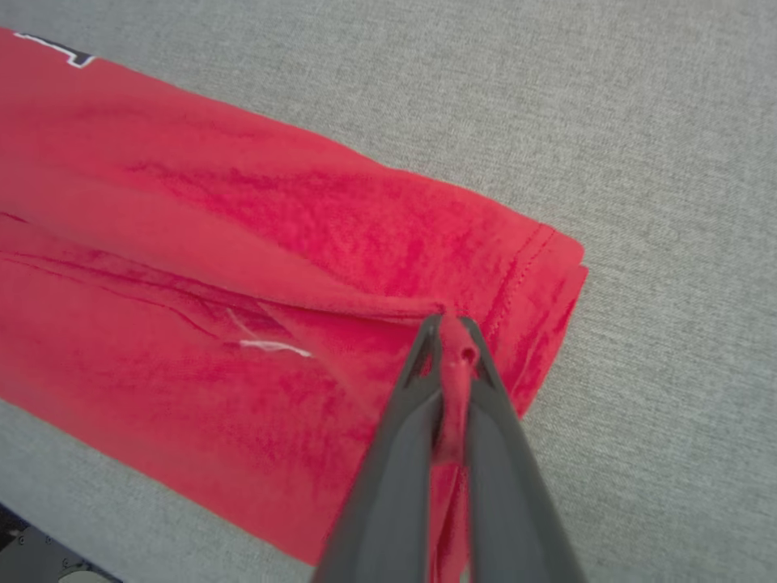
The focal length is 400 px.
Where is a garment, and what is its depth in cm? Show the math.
Position in the image: (187, 270)
Opposite edges: (130, 464), (259, 115)
Size in pixels = √((259 - 130)² + (464 - 115)²) = 372 px
True size ≈ 14.1 cm
Depth = focal length × true size / size in pixels = 400 × 14.1 / 372 = 15.2 cm
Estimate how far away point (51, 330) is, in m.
0.152
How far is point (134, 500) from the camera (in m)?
0.147
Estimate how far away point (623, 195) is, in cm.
14.1
